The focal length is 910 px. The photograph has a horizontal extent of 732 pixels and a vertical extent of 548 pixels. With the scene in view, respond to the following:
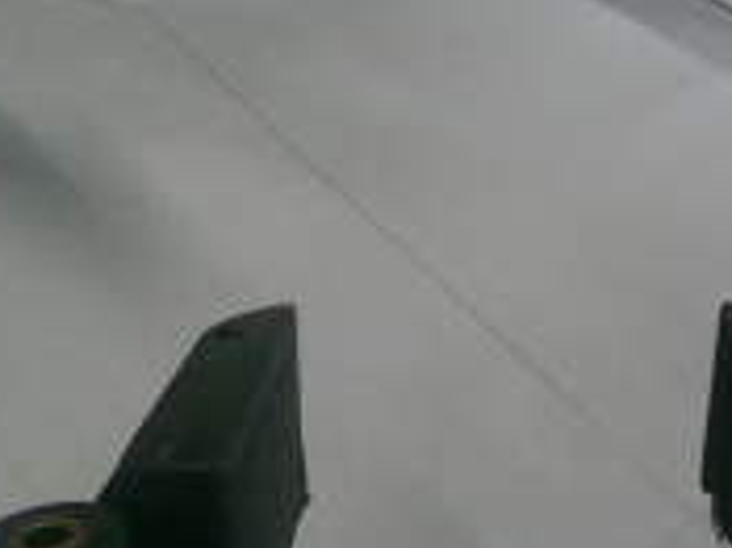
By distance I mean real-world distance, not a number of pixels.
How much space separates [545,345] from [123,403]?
0.087m

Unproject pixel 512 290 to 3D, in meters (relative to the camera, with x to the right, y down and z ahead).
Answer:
(0.032, 0.004, 0.195)

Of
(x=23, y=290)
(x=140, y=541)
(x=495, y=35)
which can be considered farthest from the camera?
(x=495, y=35)

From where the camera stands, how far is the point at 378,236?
20.9 cm

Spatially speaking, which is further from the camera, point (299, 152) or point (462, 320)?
point (299, 152)

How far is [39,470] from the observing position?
7.08 inches

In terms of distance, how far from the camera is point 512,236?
0.205 m

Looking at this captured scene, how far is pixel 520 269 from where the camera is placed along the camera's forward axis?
0.198 metres

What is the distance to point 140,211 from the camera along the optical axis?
223 millimetres

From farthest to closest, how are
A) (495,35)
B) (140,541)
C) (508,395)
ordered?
1. (495,35)
2. (508,395)
3. (140,541)

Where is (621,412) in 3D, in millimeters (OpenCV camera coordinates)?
(50, 27, 173)

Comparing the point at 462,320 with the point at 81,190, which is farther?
the point at 81,190

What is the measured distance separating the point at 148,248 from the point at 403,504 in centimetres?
8.9

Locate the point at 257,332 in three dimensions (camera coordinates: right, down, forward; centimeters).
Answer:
(-1.1, 0.6, 9.6)

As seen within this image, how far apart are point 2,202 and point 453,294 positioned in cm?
11.6

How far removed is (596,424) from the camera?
0.563 ft

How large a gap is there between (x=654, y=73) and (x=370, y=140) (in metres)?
0.076

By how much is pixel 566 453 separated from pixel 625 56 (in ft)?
0.396

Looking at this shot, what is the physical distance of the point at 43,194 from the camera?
0.755ft

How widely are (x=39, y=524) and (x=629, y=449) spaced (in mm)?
124

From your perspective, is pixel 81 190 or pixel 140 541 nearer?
pixel 140 541

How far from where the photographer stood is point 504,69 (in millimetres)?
243

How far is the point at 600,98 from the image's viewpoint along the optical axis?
0.231 metres
